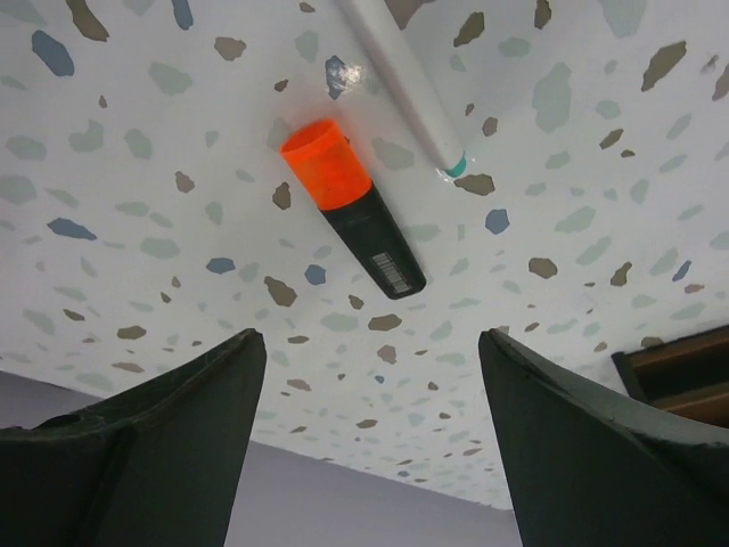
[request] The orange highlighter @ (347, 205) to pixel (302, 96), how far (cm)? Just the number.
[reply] 4.7
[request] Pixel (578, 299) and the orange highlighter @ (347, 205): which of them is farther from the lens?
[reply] pixel (578, 299)
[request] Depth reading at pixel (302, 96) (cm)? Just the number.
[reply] 17.7
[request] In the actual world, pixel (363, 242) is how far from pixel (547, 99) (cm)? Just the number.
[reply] 9.8
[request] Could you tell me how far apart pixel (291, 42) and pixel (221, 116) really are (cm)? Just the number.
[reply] 4.3
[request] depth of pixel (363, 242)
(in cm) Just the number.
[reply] 21.2
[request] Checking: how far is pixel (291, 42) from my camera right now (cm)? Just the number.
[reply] 16.2
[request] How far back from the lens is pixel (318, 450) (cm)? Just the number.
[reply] 41.9
